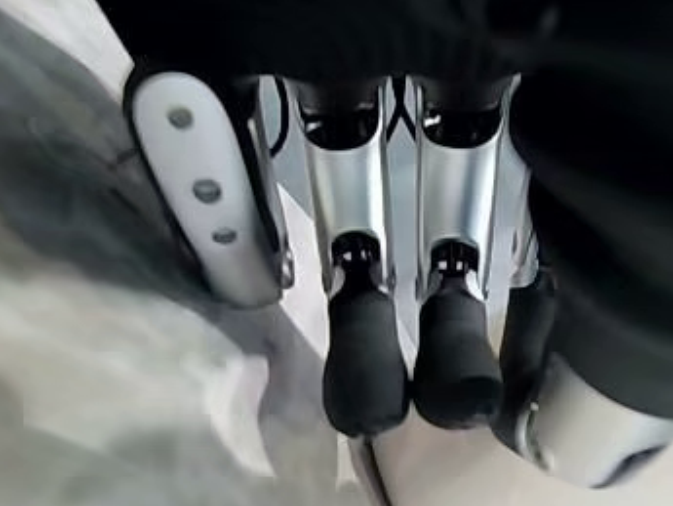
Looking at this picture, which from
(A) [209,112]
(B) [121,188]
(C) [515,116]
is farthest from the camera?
(B) [121,188]

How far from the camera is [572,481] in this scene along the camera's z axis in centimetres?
10.3

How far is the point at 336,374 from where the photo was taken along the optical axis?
120mm

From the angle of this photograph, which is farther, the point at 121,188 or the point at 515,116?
the point at 121,188

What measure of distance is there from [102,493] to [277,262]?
6.0cm

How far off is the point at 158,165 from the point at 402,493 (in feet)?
0.354

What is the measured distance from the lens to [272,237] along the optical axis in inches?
4.66

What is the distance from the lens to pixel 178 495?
88 mm

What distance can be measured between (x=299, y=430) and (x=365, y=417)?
31 millimetres

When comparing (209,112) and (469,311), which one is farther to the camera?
(469,311)

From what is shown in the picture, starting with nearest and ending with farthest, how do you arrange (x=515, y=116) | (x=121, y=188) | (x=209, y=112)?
(x=515, y=116), (x=209, y=112), (x=121, y=188)

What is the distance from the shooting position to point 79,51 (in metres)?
0.145

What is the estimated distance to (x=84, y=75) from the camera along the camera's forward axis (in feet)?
0.462

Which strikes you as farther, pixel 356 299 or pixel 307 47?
pixel 356 299

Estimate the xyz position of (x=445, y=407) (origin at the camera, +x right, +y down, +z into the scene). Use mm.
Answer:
(20, 29, 111)

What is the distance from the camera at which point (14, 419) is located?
0.072 m

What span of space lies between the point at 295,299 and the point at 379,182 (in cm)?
5.6

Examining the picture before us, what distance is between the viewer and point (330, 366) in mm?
123

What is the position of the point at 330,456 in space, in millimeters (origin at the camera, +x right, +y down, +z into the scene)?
(-2, 50, 144)

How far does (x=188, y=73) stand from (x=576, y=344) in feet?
0.205

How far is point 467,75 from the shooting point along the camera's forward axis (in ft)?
0.256

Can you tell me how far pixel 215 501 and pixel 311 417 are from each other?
55mm

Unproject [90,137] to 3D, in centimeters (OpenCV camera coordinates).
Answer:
(-4.6, -2.1, 12.8)
